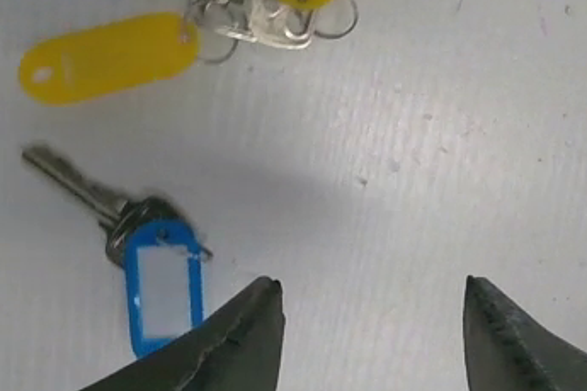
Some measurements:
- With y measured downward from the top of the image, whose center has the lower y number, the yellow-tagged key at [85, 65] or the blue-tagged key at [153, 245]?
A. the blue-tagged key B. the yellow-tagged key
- B
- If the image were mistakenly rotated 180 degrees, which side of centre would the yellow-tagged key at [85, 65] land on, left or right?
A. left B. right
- B
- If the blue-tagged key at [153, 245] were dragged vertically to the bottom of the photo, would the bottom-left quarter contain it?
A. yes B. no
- A
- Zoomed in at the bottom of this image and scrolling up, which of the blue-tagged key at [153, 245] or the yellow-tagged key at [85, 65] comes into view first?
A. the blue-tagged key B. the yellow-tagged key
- A
